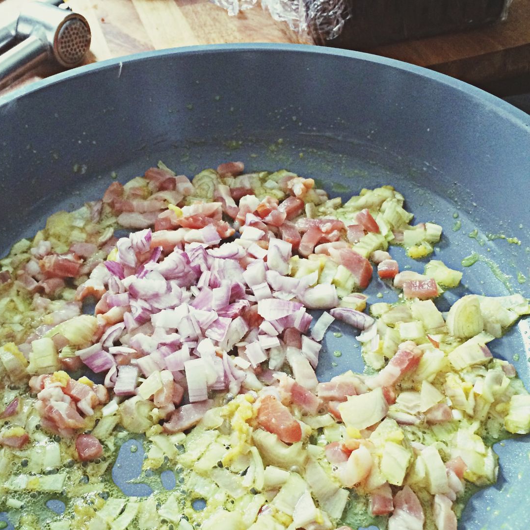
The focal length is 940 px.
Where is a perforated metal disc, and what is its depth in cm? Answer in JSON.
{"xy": [72, 40], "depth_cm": 48.6}
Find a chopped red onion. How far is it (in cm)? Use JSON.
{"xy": [196, 380], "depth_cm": 38.3}
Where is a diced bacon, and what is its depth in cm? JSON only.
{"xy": [407, 518], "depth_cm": 34.8}
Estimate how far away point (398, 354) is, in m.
0.385
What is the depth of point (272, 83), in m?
0.463
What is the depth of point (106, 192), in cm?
46.4
